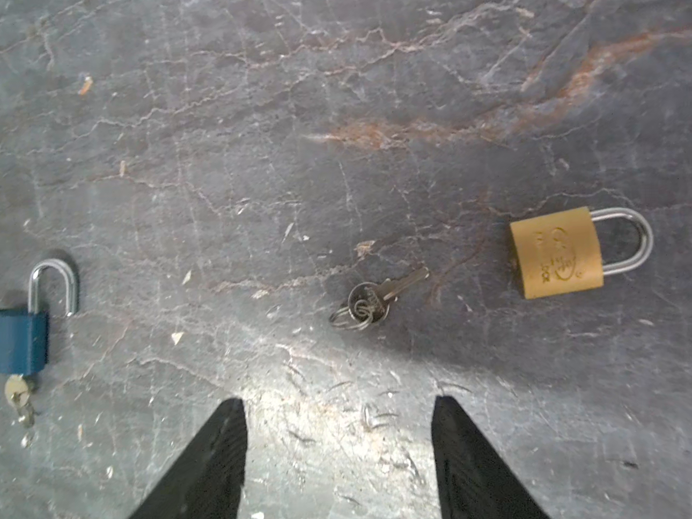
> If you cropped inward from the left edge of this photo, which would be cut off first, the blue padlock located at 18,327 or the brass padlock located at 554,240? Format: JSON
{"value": "the blue padlock"}
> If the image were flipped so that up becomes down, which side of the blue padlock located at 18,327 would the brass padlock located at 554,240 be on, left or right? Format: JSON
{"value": "right"}
